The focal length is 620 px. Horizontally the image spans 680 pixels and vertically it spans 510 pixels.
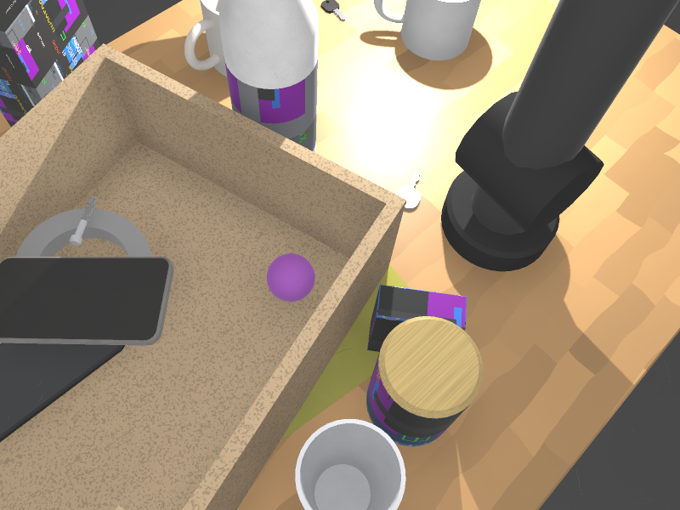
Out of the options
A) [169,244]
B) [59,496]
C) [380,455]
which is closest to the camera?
[380,455]

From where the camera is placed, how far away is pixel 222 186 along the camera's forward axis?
0.616m

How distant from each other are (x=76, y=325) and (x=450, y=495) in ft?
1.062

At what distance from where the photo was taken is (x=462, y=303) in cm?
48.8

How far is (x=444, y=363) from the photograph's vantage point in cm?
43.6

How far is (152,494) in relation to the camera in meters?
0.486

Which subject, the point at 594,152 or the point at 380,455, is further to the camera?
the point at 594,152

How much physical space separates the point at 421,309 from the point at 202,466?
0.702 feet

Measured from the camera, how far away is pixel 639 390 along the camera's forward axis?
1216 mm

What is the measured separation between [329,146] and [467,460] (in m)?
0.336

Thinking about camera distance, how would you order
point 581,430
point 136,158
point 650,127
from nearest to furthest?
point 581,430, point 136,158, point 650,127

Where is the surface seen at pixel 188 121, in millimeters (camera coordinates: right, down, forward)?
(-133, -117, 548)

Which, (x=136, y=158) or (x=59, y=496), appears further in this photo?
(x=136, y=158)

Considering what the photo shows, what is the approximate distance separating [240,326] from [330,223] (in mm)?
121

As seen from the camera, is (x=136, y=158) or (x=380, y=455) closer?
(x=380, y=455)

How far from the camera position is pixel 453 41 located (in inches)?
27.35

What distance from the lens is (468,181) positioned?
59.9cm

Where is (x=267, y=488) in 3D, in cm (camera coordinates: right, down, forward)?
(-5.8, 18.5, 49.5)

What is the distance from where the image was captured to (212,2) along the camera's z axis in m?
0.668

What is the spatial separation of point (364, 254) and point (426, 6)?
33.8 centimetres

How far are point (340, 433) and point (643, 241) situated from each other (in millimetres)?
378

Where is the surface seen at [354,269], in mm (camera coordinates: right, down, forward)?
(11, 11, 454)

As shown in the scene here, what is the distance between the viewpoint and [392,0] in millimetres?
760
